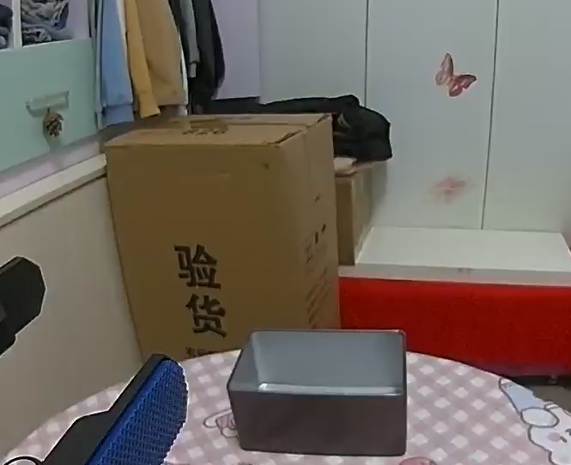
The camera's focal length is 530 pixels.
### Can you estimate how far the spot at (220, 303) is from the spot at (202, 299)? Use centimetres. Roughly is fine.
The distance is about 5 cm.

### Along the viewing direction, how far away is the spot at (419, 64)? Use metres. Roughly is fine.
Looks like 1.56 m.

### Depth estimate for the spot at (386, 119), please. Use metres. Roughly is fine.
Around 1.66 m.

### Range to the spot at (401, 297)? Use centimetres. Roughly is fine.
It's roughly 144 cm from the lens.

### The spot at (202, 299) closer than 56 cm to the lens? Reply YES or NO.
NO.

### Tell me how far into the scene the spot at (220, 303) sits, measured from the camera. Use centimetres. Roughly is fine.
119 cm from the camera.

